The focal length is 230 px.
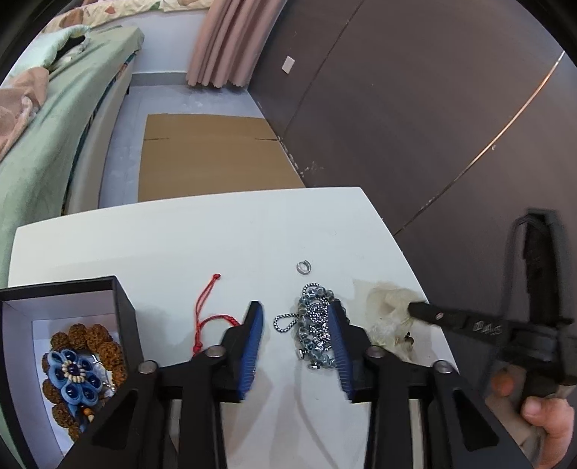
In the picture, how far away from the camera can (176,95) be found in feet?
3.666

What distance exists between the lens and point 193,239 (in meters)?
0.188

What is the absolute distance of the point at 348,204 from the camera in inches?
11.77

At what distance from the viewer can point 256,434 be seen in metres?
0.117

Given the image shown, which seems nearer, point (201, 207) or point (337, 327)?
point (337, 327)

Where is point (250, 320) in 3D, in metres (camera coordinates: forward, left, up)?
(0.106, 0.019, -0.042)

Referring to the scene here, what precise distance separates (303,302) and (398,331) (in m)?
0.103

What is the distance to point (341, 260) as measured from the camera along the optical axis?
0.240 m

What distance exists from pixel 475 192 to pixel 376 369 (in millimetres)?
599

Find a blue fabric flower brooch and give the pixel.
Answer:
[72,370]

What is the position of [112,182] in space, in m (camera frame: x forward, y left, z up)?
(0.654, 0.644, 0.201)

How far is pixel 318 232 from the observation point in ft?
0.818

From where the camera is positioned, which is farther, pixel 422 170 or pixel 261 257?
pixel 422 170

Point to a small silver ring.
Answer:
(303, 266)

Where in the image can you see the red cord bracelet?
(197, 347)

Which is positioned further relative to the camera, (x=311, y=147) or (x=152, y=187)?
(x=311, y=147)

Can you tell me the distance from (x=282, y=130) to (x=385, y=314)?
1113 millimetres

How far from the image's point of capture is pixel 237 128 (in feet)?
3.629

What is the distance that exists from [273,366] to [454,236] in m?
0.578

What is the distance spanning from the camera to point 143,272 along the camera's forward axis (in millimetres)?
154

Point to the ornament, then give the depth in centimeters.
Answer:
(386, 302), 22.5 centimeters
